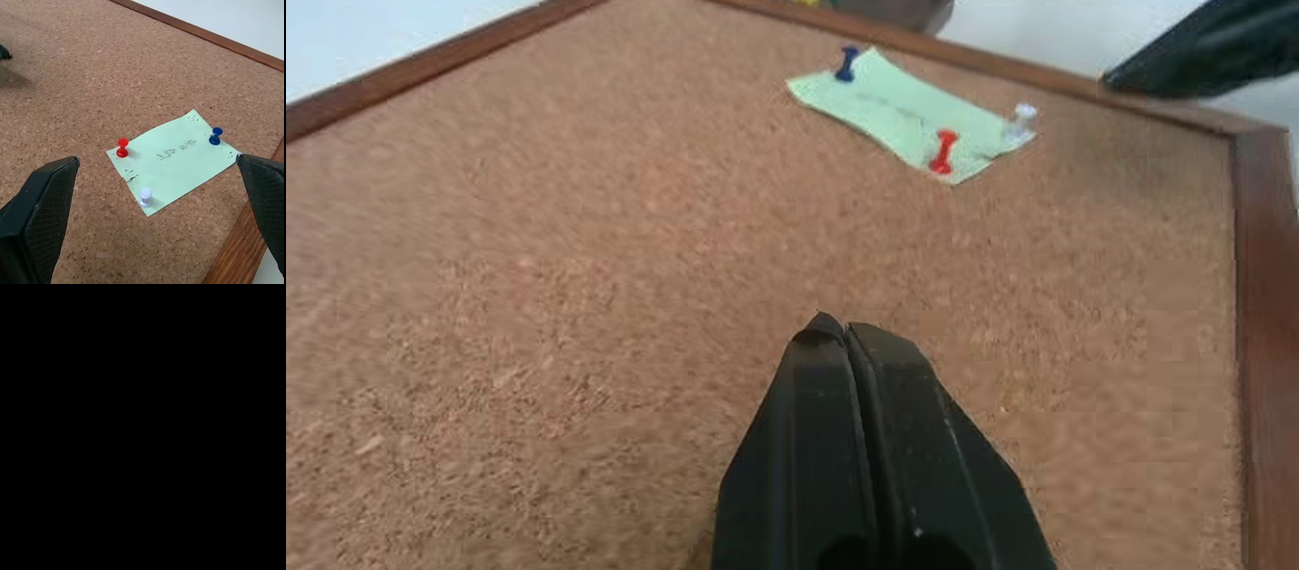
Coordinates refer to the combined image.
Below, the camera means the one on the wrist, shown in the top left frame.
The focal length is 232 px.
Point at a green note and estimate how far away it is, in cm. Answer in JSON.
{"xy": [173, 159], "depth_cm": 15.1}
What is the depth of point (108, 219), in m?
0.125
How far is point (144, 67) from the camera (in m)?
0.213
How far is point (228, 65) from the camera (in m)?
0.223
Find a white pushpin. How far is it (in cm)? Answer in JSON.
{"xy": [145, 196], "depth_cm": 12.3}
